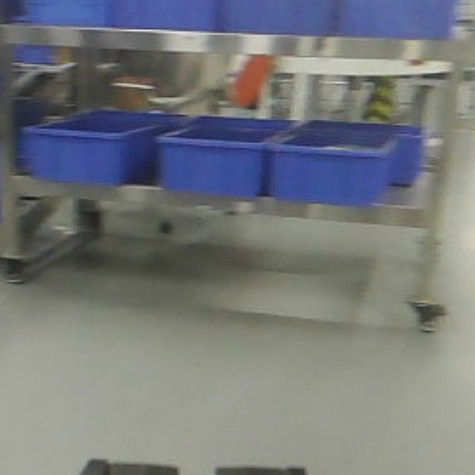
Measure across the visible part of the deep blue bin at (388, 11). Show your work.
True size ~ 31.3 cm
Edge pixels: (341, 11), (456, 11)
Apparent size = 456 - 341 = 115 px
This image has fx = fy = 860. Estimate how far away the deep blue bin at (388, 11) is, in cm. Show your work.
Depth = focal length * true size / apparent size = 860 * 31.3 / 115 = 234.1 cm
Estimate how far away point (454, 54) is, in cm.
242.8
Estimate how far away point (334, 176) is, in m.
2.577
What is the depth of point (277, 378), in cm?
236.5
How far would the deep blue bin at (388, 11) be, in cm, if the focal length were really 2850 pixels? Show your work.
Depth = focal length * true size / apparent size = 2850 * 31.3 / 115 = 775.7 cm
